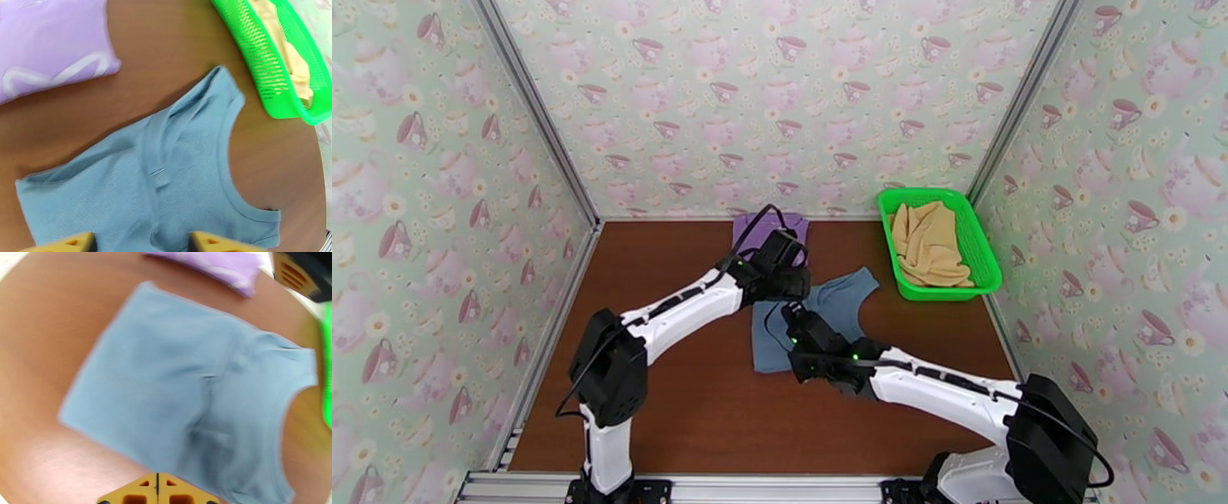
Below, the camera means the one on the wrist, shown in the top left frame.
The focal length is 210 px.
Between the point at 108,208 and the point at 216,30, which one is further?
the point at 216,30

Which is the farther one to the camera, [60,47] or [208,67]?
[208,67]

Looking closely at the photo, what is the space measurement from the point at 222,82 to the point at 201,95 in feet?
0.15

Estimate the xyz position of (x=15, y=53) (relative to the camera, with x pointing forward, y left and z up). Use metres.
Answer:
(0.181, 0.175, 0.091)

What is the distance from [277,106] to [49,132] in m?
0.33

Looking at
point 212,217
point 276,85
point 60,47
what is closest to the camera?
point 60,47

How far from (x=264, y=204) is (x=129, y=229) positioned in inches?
8.76

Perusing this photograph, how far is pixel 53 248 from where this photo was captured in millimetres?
60

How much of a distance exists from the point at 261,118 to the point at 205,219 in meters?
0.20

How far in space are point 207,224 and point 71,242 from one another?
0.22m

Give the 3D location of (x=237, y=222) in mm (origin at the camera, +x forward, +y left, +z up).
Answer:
(263, -108, -139)

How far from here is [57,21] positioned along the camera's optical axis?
8.28 inches

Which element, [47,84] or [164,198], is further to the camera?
[164,198]

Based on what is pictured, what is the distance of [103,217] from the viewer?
0.669 ft

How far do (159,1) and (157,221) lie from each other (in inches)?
14.11

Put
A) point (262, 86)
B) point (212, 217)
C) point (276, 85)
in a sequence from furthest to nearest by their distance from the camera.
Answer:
point (262, 86)
point (276, 85)
point (212, 217)

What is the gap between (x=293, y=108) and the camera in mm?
264

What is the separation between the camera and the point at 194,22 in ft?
1.11

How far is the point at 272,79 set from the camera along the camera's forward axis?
0.28 meters

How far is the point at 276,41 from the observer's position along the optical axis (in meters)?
0.33

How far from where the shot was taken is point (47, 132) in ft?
0.69

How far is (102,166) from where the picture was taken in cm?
21.8

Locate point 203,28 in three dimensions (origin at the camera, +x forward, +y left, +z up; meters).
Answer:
(0.343, -0.072, 0.181)
